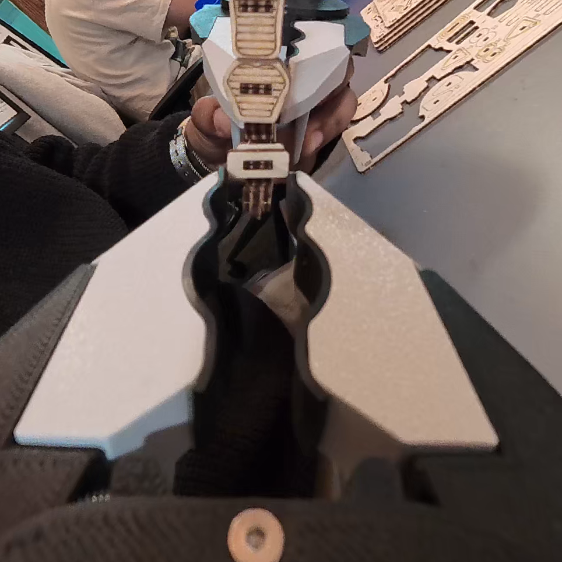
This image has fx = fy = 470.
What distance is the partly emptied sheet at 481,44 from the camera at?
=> 28.6 cm
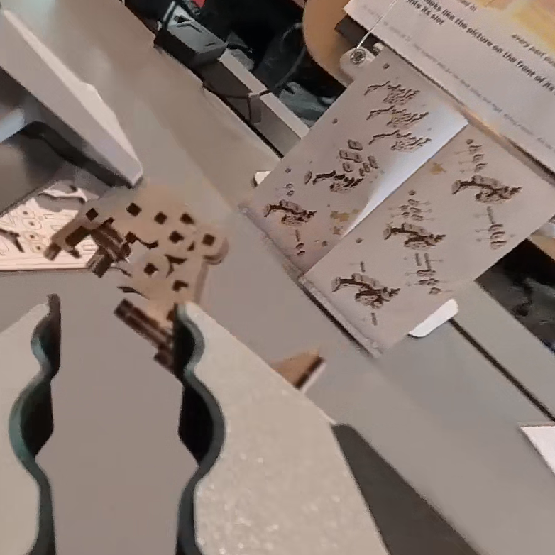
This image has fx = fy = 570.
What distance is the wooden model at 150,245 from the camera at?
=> 16.7 cm
